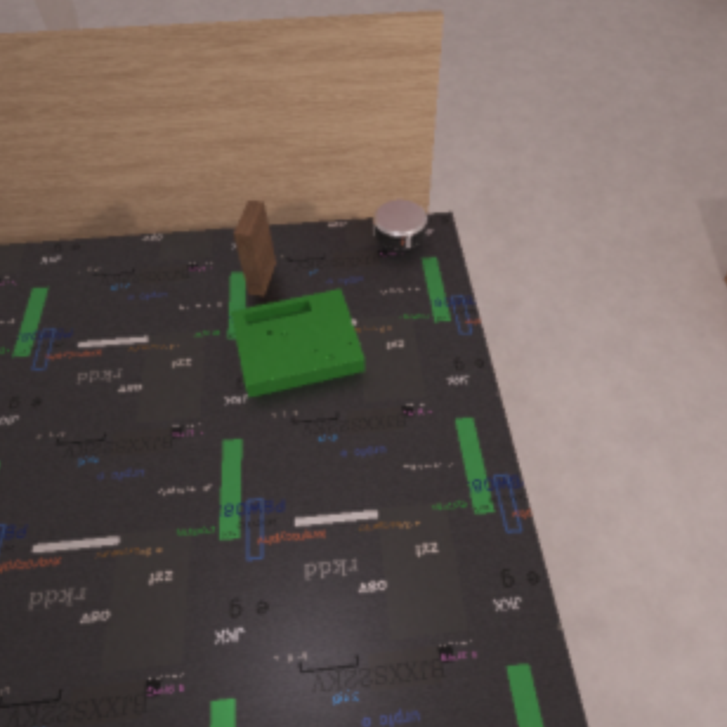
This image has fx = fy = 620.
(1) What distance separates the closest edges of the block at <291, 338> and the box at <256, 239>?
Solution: ~1.6 inches
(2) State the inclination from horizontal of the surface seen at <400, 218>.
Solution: ~1°
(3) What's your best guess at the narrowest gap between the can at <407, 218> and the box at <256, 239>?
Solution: ~6.5 inches
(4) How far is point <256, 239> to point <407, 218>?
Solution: ~9.9 inches
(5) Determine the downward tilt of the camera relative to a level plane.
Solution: ~53°
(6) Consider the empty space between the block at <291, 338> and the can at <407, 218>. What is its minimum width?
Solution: ~5.2 inches
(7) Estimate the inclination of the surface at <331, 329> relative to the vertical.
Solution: ~90°
